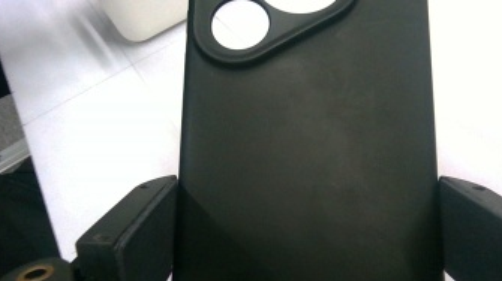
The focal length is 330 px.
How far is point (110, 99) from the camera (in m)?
0.282
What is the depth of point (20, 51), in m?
0.334
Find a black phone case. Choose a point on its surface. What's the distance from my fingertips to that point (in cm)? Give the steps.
Where the fingertips would meet: at (300, 198), depth ≈ 11.2 cm
Black phone case: at (307, 280), depth ≈ 8.2 cm
Ahead = object depth - fingertip depth = 8.2 - 11.2 = -3.0 cm
Right of the fingertips ≈ -0.1 cm
Down from the fingertips ≈ 1.9 cm
Straight-line distance = √(ahead² + right² + down²) = √((-3.0)² + (-0.1)² + 1.9²) = 3.6 cm
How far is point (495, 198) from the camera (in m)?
0.076
